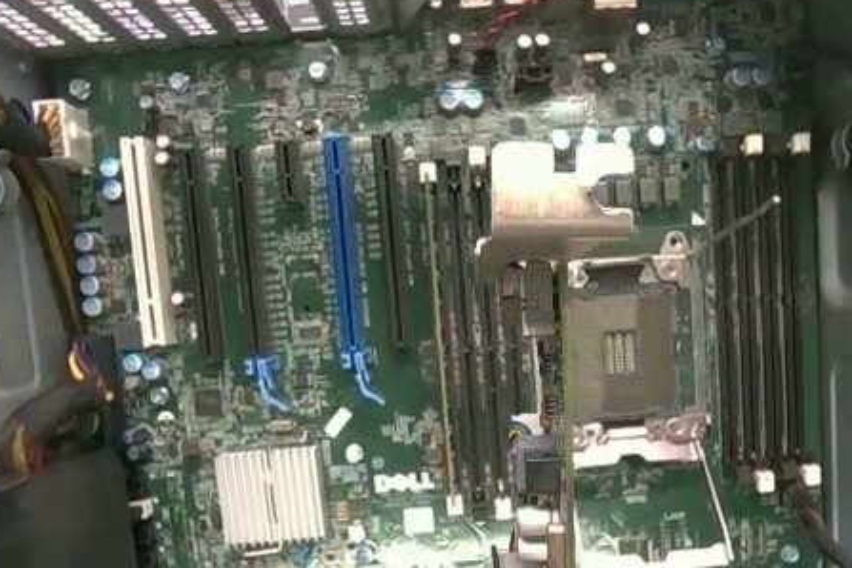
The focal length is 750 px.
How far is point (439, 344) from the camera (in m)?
0.297
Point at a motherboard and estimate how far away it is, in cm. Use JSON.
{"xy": [345, 387], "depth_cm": 32.9}
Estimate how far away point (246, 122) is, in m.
0.317
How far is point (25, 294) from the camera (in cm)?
29.2
